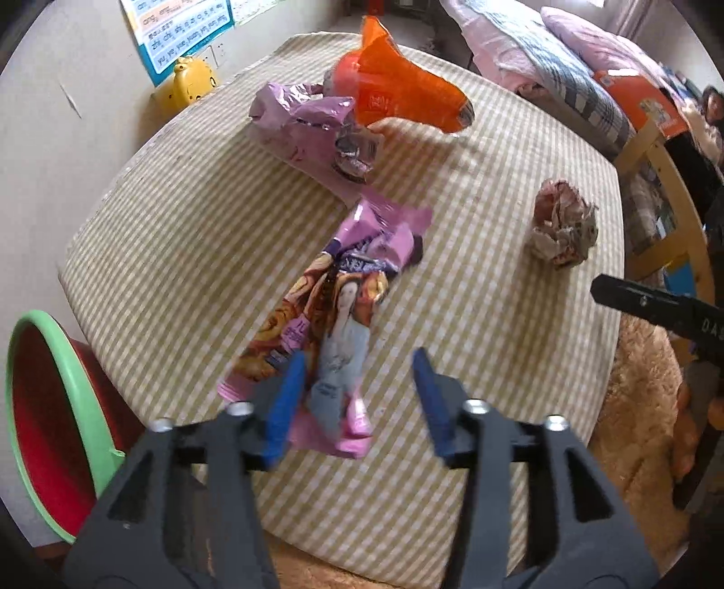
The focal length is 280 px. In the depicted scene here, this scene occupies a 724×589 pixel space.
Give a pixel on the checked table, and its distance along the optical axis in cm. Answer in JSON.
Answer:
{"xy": [181, 227], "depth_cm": 18.8}

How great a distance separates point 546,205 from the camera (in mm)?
166

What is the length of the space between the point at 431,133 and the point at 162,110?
0.620 m

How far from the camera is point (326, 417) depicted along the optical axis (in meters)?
0.111

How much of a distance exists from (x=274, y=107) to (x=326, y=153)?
0.163 ft

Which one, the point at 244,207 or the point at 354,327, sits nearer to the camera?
the point at 354,327

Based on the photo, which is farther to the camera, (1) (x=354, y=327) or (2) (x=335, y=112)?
(2) (x=335, y=112)

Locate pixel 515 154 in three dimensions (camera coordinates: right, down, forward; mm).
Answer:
(162, -135, 233)

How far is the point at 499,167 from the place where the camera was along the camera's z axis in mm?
222

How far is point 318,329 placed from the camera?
4.82 inches

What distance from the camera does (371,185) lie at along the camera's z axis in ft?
0.669

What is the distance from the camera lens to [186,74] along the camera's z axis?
0.384m

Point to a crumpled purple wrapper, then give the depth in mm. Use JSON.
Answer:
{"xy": [308, 127], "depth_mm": 146}

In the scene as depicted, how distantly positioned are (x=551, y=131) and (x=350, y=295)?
0.359m

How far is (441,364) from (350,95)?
22.2cm

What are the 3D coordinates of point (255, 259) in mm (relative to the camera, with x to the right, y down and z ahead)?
(-70, -17, 180)

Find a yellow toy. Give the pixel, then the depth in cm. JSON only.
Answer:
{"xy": [186, 84], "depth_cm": 39.3}

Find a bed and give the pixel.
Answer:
(543, 59)

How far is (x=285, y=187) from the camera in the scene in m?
0.201

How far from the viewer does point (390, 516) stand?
0.126 m

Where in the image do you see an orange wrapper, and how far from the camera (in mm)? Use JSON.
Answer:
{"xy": [398, 95], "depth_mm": 186}

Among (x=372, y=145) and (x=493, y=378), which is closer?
(x=493, y=378)
